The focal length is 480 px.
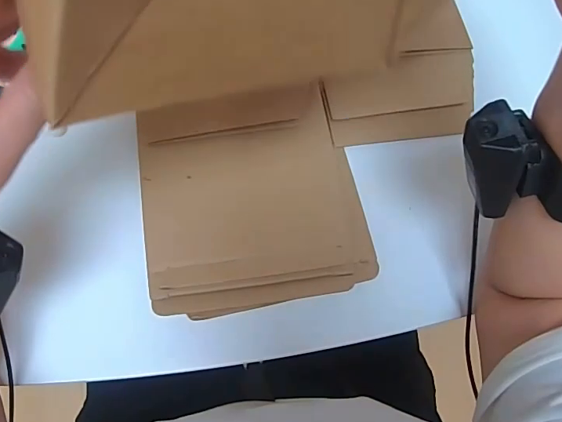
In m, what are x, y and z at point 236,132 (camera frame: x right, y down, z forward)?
(-0.035, -0.061, 0.376)

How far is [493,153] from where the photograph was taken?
0.22 m

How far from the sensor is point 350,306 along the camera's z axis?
0.35 m

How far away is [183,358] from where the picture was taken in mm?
335

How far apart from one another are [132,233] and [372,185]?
0.622ft

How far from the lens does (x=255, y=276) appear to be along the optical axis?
0.35m

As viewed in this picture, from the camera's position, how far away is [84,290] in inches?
13.35

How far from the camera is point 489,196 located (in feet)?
0.82

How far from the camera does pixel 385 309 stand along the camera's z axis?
357mm

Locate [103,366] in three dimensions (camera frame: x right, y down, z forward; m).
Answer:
(-0.130, 0.117, 0.329)

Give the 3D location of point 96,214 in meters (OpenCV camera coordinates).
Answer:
(-0.141, 0.003, 0.353)

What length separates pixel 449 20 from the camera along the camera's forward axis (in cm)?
39.5

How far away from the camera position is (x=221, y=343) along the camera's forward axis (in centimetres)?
33.9
